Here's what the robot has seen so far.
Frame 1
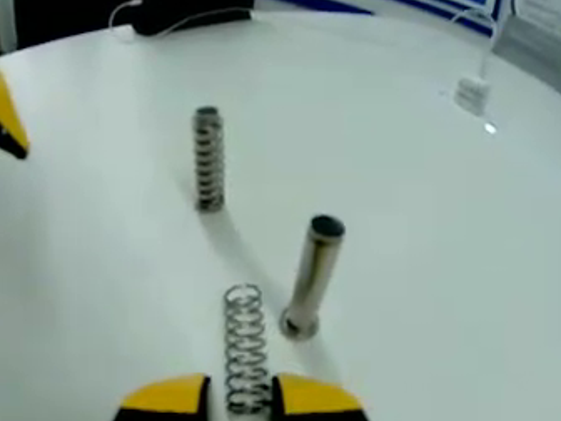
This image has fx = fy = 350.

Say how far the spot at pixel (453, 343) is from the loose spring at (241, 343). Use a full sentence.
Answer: A straight line from the spot at pixel (453, 343) to the loose spring at (241, 343) would be 9.7cm long.
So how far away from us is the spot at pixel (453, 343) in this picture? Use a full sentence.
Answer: The photo places the spot at pixel (453, 343) at a depth of 14.1cm.
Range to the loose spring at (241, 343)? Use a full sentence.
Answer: Seen from the camera, the loose spring at (241, 343) lies at a depth of 13.3cm.
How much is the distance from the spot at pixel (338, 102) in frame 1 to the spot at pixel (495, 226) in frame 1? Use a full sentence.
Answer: The real-world distance between the spot at pixel (338, 102) in frame 1 and the spot at pixel (495, 226) in frame 1 is approximately 18.4cm.
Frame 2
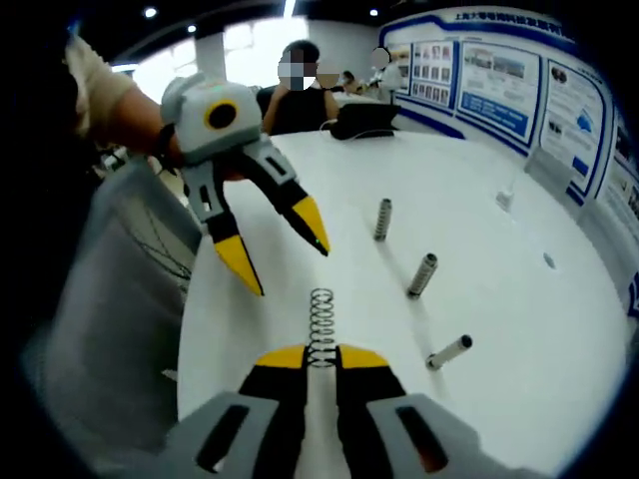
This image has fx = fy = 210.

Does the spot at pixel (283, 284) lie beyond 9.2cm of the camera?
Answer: yes
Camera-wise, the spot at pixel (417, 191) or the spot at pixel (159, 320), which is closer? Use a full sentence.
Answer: Between the spot at pixel (417, 191) and the spot at pixel (159, 320), the one that comes first in depth is the spot at pixel (159, 320).
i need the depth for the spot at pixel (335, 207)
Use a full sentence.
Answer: In camera coordinates, the spot at pixel (335, 207) has a depth of 31.8cm.
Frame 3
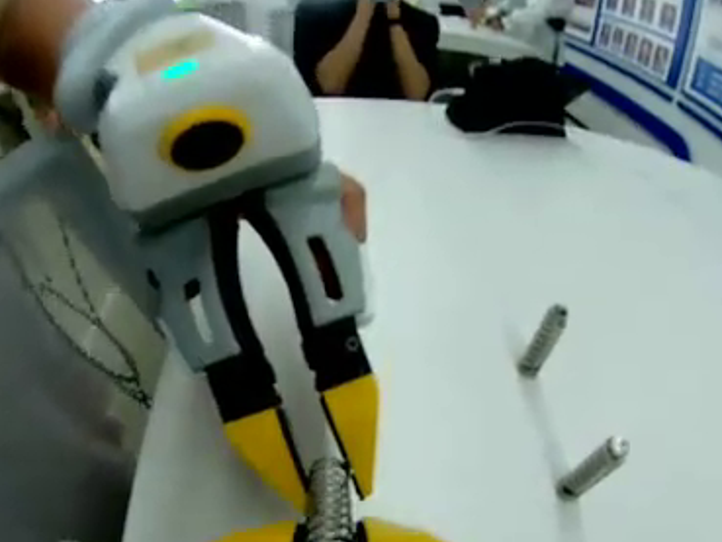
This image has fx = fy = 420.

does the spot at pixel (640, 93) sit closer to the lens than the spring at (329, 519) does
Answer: no
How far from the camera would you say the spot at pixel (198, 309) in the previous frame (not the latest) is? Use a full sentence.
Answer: The scene depth at the spot at pixel (198, 309) in the previous frame (not the latest) is 19.4cm.
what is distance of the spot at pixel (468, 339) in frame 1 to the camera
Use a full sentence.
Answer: By my estimate, the spot at pixel (468, 339) in frame 1 is 14.3cm from the camera.
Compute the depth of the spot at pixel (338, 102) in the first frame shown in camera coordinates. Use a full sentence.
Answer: In camera coordinates, the spot at pixel (338, 102) in the first frame shown has a depth of 32.3cm.
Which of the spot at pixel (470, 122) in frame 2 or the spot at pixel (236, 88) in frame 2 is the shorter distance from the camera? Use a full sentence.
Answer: Between the spot at pixel (470, 122) in frame 2 and the spot at pixel (236, 88) in frame 2, the one that comes first in depth is the spot at pixel (236, 88) in frame 2.
